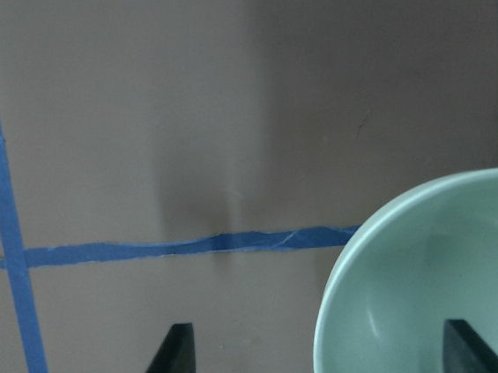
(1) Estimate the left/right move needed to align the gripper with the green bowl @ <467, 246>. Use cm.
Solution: 7.1cm to the right
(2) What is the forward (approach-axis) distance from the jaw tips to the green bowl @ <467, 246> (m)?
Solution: 0.029m
